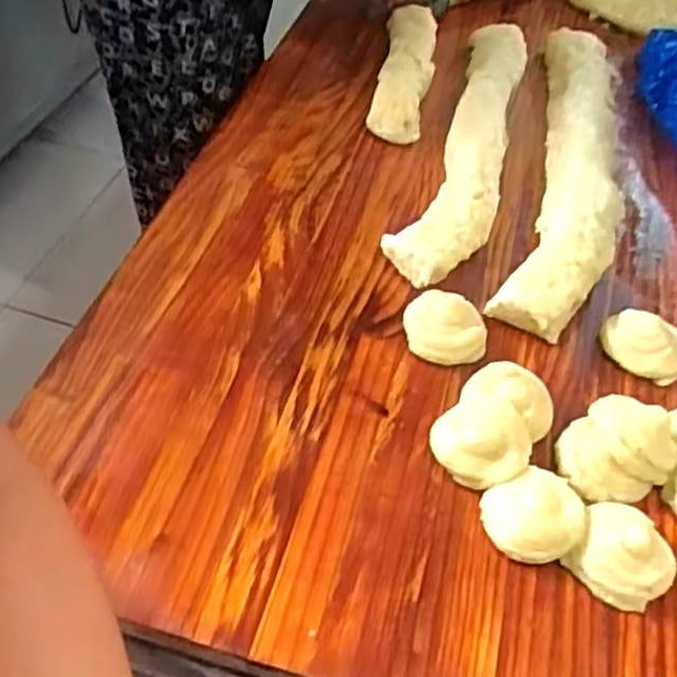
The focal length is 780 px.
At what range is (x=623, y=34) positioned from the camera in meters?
1.362

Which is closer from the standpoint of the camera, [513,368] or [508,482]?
[508,482]

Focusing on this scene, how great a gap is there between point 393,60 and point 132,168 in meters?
0.488

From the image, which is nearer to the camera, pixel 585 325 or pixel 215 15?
pixel 585 325

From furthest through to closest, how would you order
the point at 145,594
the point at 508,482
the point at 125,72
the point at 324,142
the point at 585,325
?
the point at 125,72, the point at 324,142, the point at 585,325, the point at 508,482, the point at 145,594

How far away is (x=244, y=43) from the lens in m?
1.154

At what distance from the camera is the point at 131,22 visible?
3.511ft

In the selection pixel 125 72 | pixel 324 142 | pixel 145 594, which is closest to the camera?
pixel 145 594

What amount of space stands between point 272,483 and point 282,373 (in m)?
0.115

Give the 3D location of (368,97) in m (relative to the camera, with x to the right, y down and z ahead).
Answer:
(0.041, -0.326, 1.053)

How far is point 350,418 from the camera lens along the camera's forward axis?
68.7 cm

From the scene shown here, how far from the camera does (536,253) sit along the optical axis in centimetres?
81.1

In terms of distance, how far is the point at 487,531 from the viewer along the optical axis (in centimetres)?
61.8

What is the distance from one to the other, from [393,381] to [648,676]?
0.307 meters

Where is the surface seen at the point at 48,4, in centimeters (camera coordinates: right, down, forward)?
(-74.2, -85.5, 200.3)

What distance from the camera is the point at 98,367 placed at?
705 mm

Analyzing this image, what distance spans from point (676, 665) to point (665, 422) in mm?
188

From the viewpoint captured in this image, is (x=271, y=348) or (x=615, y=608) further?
(x=271, y=348)

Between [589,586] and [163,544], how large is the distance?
0.327 m

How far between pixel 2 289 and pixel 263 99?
0.934 m

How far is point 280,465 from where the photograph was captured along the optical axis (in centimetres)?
65.4

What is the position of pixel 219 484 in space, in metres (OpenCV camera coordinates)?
(-0.096, 0.118, 0.633)

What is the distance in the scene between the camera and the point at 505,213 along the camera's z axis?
93.2cm
